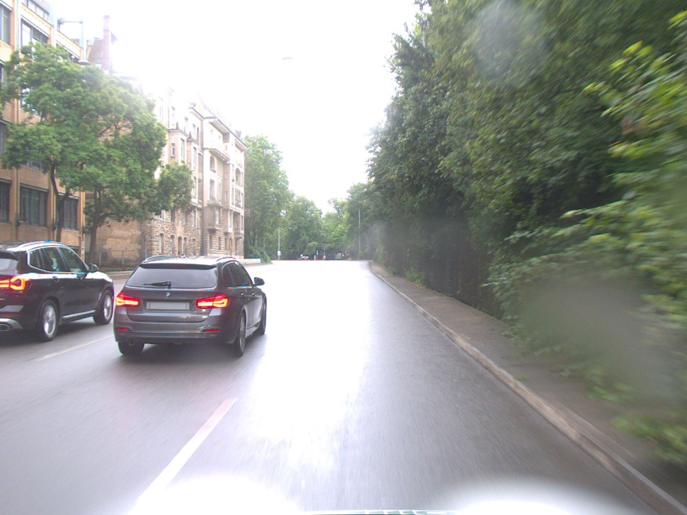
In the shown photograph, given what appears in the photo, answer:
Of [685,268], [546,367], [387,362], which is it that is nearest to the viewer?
[685,268]

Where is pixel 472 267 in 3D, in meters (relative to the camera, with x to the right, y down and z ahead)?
(3.36, 0.24, 18.04)

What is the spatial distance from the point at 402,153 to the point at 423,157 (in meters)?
2.49

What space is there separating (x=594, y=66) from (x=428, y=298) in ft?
45.8

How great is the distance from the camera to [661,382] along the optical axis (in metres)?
4.06

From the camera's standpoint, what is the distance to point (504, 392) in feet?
26.0

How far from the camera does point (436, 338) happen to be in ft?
41.5

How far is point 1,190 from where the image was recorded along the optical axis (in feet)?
165

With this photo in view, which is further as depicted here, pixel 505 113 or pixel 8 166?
pixel 8 166

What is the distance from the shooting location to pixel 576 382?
7.44 meters

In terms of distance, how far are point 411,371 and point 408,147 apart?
39.0 ft

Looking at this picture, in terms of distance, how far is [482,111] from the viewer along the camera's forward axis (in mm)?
10005

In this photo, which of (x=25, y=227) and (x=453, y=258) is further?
(x=25, y=227)

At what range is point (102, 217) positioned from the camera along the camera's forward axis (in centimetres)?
5591

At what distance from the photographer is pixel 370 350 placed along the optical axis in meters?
11.1

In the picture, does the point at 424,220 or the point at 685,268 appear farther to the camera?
the point at 424,220

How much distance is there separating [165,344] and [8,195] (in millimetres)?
48088

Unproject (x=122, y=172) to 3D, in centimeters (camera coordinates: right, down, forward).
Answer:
(-1473, -542, 4667)

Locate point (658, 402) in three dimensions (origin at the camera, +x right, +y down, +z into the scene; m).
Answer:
(2.06, 0.91, 4.47)

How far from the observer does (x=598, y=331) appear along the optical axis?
8666 millimetres

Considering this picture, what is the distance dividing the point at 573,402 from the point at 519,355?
215cm

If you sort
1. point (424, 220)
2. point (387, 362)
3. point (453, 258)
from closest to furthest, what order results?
point (387, 362)
point (453, 258)
point (424, 220)

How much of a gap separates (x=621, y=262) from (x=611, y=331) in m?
1.21
